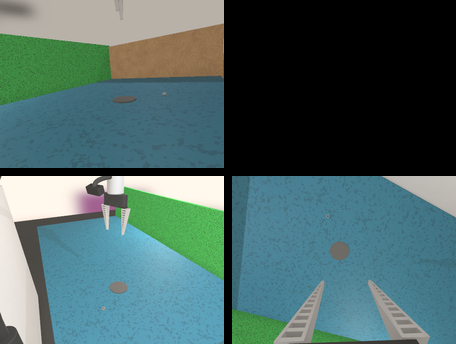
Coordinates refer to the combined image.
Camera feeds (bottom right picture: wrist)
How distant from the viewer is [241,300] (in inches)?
20.76

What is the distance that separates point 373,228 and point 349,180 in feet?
0.660

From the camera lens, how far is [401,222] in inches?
16.87

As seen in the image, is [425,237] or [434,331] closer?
[425,237]

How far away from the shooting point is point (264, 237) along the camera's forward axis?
42.8 centimetres

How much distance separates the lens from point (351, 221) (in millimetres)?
419

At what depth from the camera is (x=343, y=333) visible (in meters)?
0.637

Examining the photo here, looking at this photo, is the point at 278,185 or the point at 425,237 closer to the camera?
the point at 278,185

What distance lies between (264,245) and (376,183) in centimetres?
53.2

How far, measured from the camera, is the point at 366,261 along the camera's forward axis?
48.0 centimetres

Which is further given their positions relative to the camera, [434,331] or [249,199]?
[434,331]

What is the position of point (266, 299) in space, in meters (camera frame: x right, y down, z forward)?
(-0.419, 0.214, 0.531)

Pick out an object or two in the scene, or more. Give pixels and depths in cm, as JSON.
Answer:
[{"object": "coaster", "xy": [339, 250], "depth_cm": 45.5}]

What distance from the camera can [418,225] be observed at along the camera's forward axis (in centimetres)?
43.5

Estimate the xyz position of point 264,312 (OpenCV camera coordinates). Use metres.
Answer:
(-0.449, 0.298, 0.558)

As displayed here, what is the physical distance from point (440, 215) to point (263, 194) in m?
0.729

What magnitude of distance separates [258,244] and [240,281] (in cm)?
22.8

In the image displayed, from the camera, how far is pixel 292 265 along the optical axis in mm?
474
